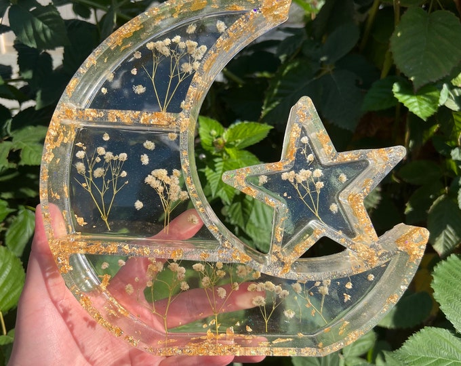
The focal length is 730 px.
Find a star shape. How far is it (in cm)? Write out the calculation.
Location: (317, 190)
Edges: (282, 151), (377, 259)
Apparent size = √((377 − 282)² + (259 − 151)²) = 144 px
Actual size ≈ 9.3 cm
Distance = focal length × actual size / apparent size = 730 × 9.3 / 144 = 47.1 cm
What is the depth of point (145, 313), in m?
0.49
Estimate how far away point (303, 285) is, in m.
0.48
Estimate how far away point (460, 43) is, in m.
0.53
